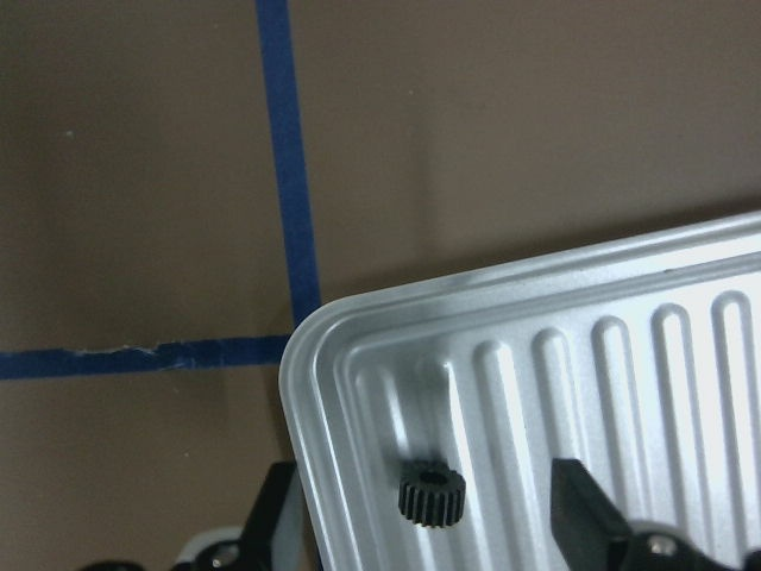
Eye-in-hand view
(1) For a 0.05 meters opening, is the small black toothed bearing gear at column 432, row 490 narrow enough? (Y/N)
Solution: Y
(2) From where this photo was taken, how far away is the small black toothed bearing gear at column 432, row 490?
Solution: ~0.175 meters
